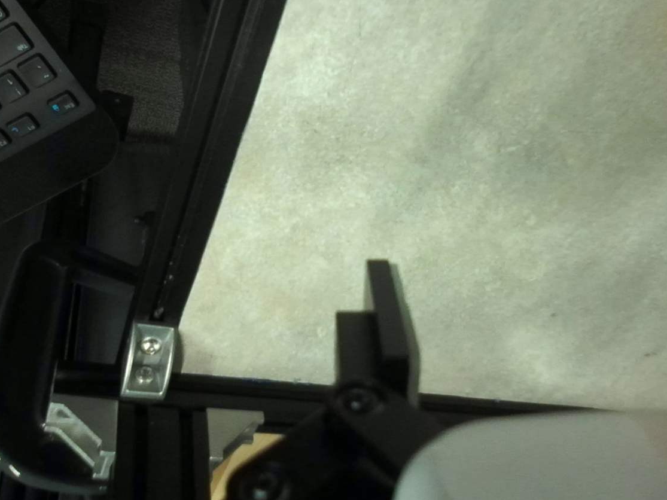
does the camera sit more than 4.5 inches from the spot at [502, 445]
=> no
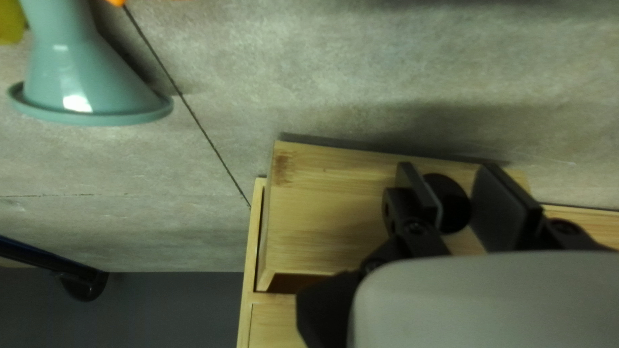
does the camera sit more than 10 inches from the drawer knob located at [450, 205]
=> no
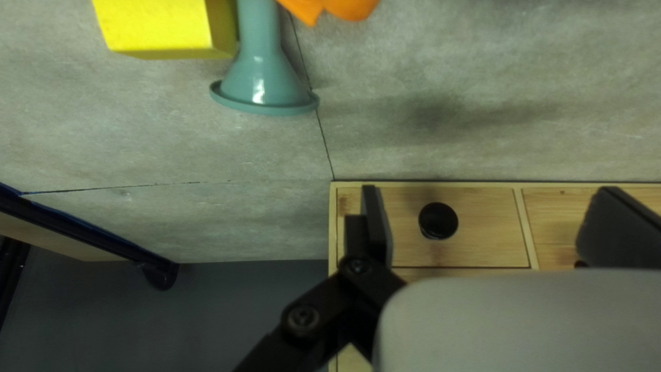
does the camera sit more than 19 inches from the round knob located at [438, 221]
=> no
